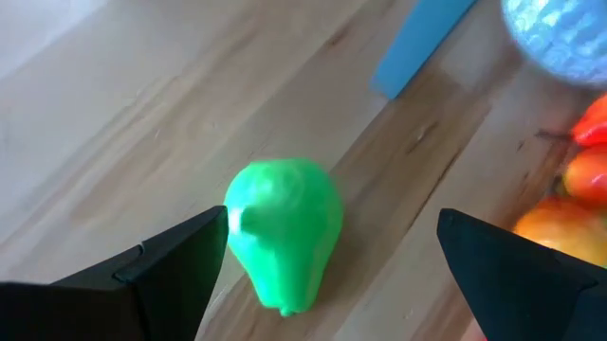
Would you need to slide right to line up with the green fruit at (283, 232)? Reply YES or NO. NO
